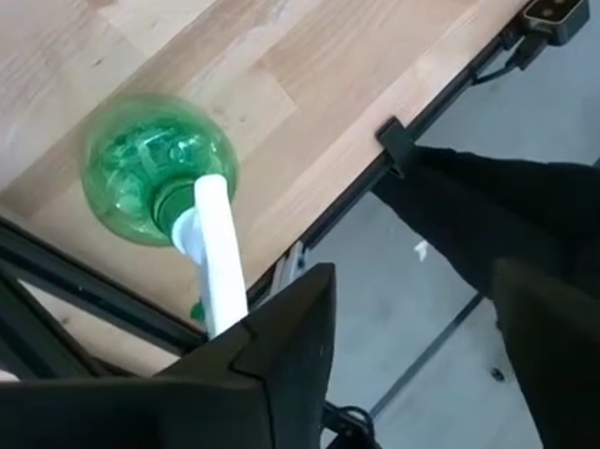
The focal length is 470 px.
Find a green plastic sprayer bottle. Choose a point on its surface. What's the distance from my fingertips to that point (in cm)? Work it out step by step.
Where the fingertips would meet: at (411, 276), depth ≈ 11.0 cm
Green plastic sprayer bottle: at (158, 177), depth ≈ 24.4 cm
Forward = object depth - fingertip depth = 24.4 - 11.0 = 13.4 cm
Right of the fingertips ≈ -12.1 cm
Down from the fingertips ≈ -2.9 cm
Distance = √(forward² + right² + down²) = √(13.4² + (-12.1)² + (-2.9)²) = 18.3 cm
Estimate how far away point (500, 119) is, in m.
1.789
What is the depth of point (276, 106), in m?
0.340
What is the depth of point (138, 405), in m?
0.035
